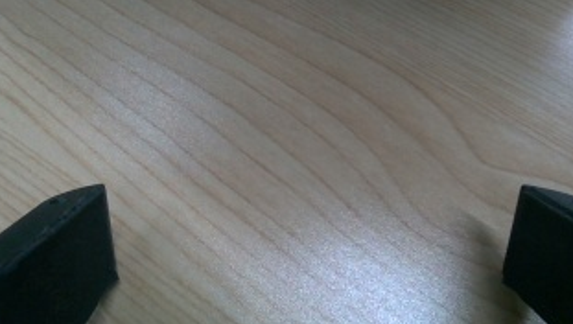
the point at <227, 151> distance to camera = 11.3 centimetres
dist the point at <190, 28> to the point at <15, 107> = 5.9 centimetres
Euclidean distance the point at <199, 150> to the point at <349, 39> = 6.2 centimetres
